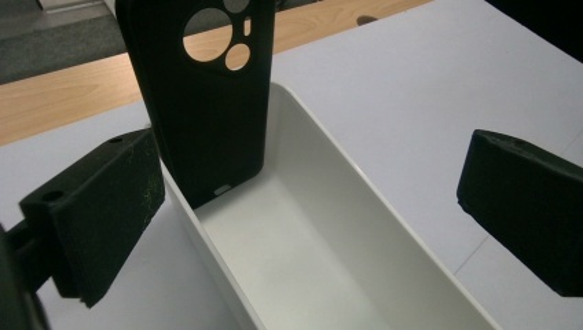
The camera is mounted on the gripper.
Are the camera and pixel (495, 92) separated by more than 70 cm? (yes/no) no
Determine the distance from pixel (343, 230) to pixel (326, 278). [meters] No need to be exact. roughly 0.05 m
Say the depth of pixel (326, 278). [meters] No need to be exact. It's 0.23 m away.
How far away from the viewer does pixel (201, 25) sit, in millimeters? That's 1425 mm.
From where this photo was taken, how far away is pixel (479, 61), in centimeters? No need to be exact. Maybe 44 cm.
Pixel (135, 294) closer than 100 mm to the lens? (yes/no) no
